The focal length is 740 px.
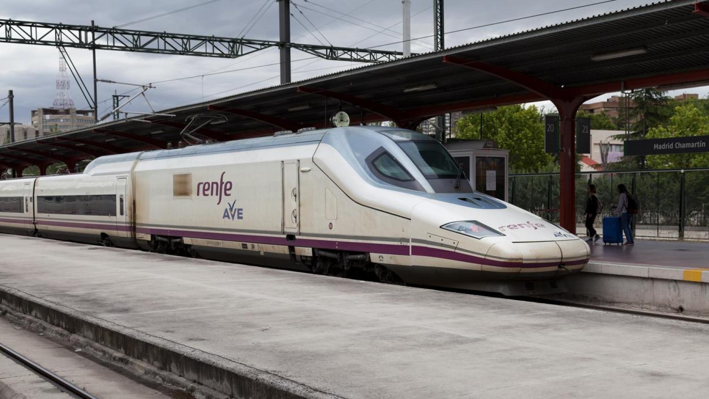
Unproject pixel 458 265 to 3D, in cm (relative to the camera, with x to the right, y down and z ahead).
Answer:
(153, 97, 1088)

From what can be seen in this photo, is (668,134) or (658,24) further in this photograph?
(668,134)

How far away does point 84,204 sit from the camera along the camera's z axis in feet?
77.0

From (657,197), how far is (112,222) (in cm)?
1642

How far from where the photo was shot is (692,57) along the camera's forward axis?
14.6 meters

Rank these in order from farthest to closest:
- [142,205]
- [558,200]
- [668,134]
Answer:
[668,134]
[558,200]
[142,205]

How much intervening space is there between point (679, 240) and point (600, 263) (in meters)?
10.3

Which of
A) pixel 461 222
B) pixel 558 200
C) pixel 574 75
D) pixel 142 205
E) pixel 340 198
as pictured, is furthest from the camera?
pixel 558 200

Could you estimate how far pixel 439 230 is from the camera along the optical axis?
11.0 meters

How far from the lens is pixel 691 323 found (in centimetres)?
770

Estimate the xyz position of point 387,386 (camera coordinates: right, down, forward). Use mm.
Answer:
(234, 1343, 5289)

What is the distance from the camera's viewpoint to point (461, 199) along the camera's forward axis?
11883 mm

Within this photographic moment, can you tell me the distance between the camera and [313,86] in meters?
18.7

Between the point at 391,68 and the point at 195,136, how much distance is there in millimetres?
11263

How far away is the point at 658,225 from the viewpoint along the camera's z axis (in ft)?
72.7

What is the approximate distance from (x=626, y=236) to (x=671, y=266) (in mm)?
6062

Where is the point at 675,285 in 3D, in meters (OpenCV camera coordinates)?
(4.86, 1.31, 11.16)

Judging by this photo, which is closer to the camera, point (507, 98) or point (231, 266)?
point (231, 266)

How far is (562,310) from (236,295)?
173 inches

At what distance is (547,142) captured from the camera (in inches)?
735

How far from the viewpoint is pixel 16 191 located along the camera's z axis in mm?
30094

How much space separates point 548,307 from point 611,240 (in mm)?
9461

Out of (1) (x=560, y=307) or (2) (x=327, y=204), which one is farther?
(2) (x=327, y=204)
